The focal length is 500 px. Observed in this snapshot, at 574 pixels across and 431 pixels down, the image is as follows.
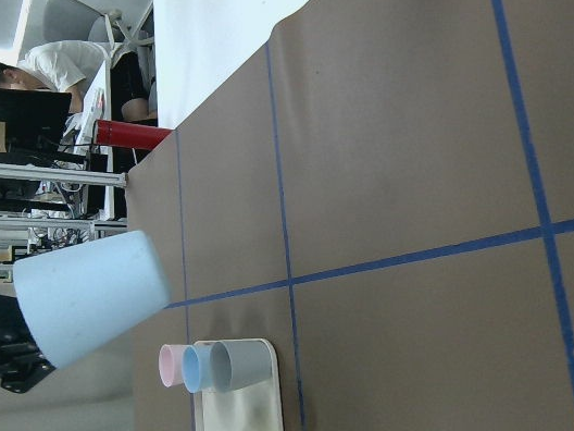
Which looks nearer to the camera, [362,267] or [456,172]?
[456,172]

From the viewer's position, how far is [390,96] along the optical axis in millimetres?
597

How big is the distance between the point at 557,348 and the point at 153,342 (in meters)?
1.001

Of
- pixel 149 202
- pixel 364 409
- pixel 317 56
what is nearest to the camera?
pixel 364 409

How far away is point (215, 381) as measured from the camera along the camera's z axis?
76.2 cm

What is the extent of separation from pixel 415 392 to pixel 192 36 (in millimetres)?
1128

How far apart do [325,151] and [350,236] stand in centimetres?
12.9

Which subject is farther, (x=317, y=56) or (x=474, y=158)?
(x=317, y=56)

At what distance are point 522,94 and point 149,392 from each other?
1.112 metres

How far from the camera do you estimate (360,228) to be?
632 mm

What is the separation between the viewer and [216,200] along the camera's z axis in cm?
97.3

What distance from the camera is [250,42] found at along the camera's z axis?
1.098 meters

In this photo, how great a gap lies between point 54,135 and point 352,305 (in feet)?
6.418

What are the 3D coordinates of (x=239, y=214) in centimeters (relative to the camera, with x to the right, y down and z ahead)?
(-8.4, -0.1, 89.6)

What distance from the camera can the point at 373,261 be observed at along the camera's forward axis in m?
0.611

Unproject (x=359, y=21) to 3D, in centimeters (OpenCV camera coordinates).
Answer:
(9.3, -24.9, 64.8)

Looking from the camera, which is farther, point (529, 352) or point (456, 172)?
point (456, 172)

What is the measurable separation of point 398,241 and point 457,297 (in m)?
0.098

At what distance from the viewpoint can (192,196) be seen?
3.507 feet

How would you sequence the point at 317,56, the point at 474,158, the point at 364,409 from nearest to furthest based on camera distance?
the point at 474,158 < the point at 364,409 < the point at 317,56

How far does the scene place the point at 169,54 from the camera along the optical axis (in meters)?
1.502

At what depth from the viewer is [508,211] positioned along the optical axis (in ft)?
1.529

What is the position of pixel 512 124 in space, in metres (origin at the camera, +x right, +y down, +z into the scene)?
(0.208, -0.084, 0.465)
